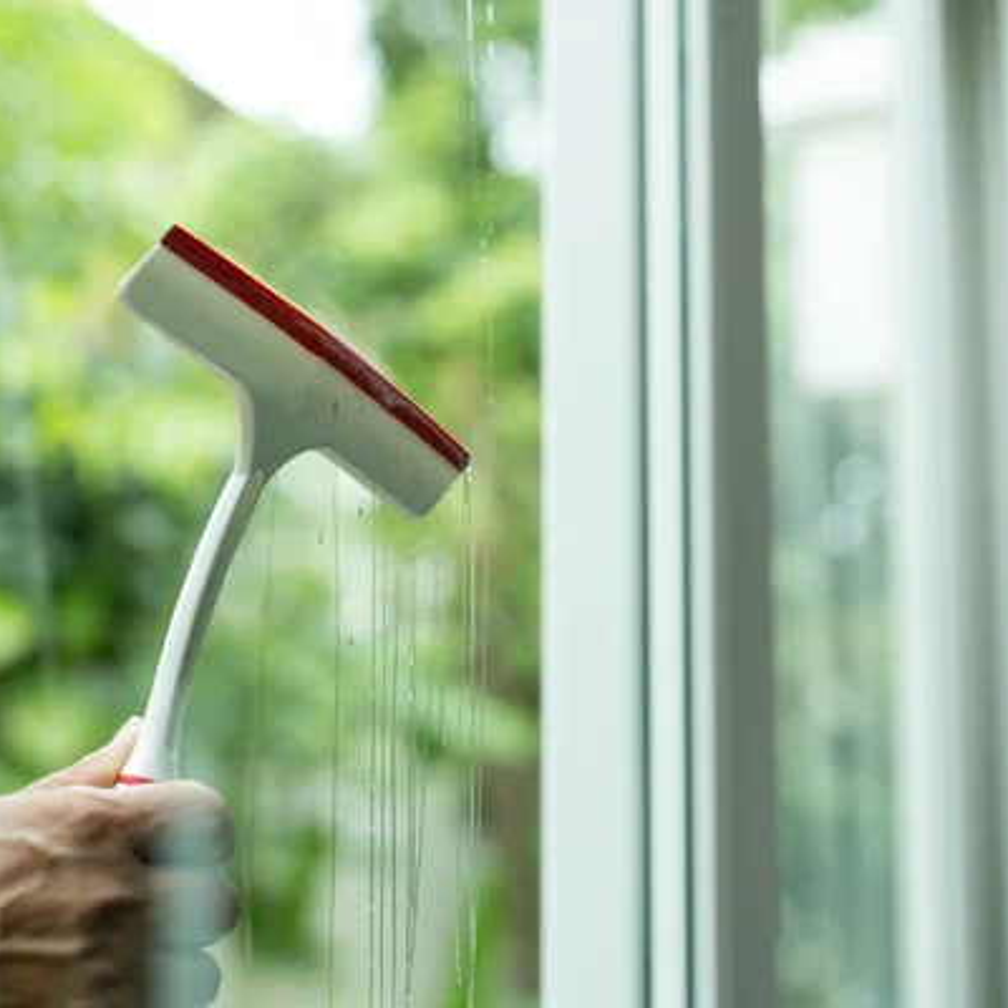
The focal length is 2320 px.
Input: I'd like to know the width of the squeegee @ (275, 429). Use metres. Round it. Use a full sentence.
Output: The squeegee @ (275, 429) measures 0.19m across.
